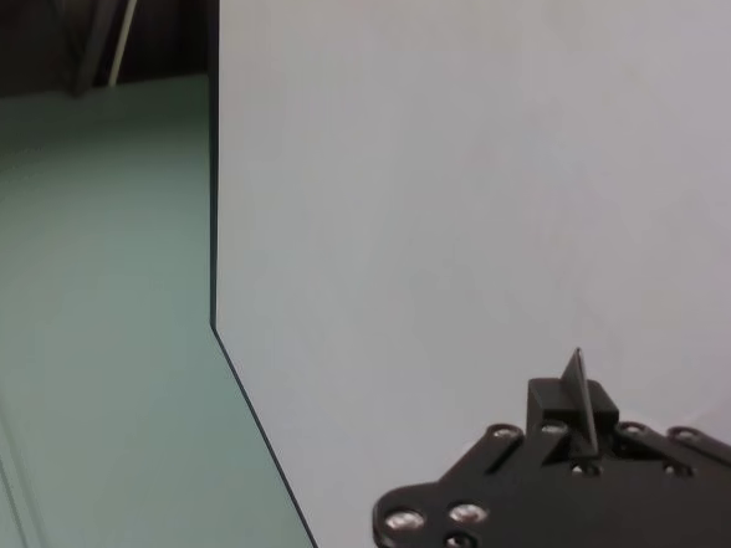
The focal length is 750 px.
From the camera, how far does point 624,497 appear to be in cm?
11.1

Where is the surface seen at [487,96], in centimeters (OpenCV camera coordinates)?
(4.7, -6.8, 29.1)

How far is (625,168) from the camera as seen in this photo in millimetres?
236

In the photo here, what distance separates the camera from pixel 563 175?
10.40 inches

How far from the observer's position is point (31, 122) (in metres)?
1.896

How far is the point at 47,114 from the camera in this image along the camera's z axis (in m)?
1.924

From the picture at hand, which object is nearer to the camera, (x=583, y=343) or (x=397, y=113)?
(x=583, y=343)

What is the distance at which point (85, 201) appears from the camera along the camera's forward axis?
1758 millimetres

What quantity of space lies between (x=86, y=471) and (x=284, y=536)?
36.7 cm

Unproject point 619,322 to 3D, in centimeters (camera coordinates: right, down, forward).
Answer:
(8.8, 1.7, 26.1)

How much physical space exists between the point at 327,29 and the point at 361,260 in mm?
140

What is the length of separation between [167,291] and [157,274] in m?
0.053

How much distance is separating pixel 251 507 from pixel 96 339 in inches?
18.28

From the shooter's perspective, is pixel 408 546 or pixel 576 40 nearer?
pixel 408 546

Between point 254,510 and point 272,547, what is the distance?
75 millimetres

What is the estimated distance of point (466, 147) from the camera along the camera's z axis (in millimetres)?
316

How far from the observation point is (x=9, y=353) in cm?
145.6

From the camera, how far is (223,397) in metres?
1.510

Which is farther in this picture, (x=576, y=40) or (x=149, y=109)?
(x=149, y=109)

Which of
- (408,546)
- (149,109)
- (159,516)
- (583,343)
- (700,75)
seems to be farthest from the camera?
(149,109)

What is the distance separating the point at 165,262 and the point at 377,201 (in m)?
1.357

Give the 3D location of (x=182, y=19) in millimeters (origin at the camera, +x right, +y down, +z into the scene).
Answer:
(-500, -695, 2080)

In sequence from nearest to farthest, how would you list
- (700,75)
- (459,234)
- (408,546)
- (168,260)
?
(408,546) → (700,75) → (459,234) → (168,260)
